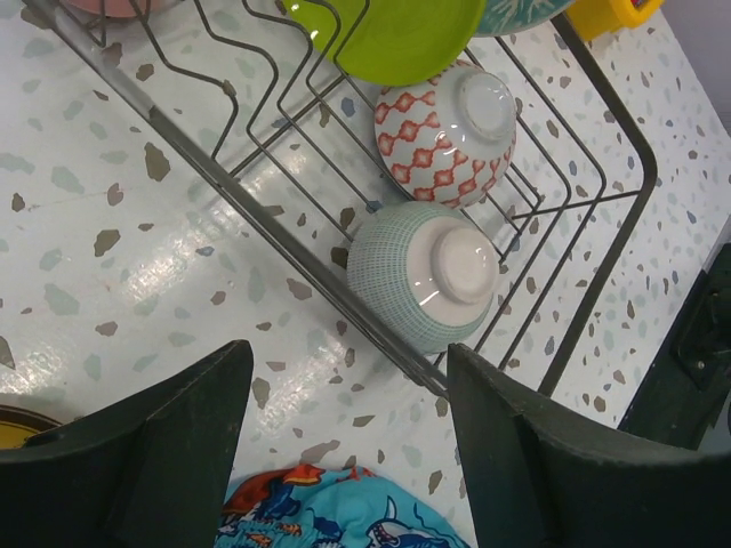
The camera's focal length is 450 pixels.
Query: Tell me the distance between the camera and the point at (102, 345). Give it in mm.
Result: about 260 mm
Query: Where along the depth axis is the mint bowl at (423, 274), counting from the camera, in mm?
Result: about 275 mm
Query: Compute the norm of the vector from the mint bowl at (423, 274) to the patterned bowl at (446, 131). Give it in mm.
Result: about 99 mm
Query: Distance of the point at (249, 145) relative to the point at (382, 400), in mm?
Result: about 209 mm
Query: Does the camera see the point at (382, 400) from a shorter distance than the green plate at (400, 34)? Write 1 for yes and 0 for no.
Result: 0
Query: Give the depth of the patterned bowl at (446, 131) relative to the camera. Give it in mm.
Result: about 296 mm
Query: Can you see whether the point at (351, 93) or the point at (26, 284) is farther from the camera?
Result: the point at (351, 93)
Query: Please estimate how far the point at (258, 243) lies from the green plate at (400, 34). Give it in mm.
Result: about 167 mm
